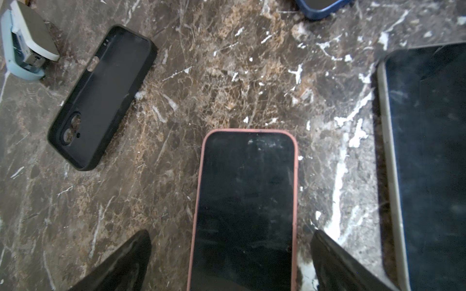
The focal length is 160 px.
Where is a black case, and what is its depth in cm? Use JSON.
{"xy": [105, 88], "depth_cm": 18.4}
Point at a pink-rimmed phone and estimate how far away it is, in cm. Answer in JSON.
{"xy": [243, 244], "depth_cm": 11.6}
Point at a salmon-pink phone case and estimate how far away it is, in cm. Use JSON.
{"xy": [285, 132], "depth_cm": 11.9}
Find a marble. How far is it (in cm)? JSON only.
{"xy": [251, 67], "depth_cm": 14.3}
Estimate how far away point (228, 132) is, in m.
0.130
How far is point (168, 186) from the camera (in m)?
0.149
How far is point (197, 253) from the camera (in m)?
0.123
